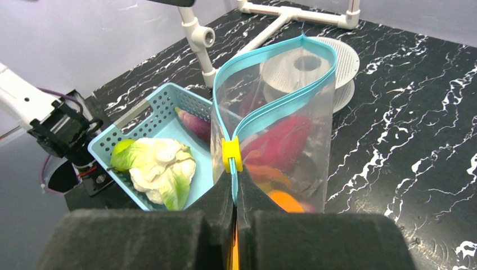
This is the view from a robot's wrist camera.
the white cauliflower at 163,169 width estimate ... 12.1 centimetres.
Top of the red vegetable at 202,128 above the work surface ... 4.3 centimetres.
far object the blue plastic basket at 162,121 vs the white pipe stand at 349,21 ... The white pipe stand.
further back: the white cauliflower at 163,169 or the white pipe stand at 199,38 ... The white pipe stand.
